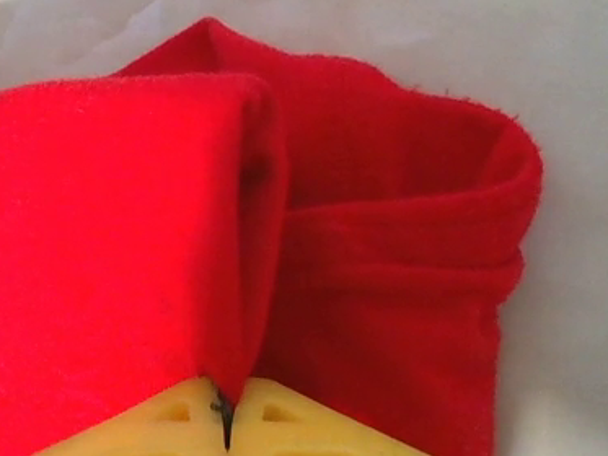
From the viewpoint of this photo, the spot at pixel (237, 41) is twelve centimetres away.
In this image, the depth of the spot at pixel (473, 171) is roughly eleven centimetres.
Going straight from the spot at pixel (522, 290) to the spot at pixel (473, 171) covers two centimetres.
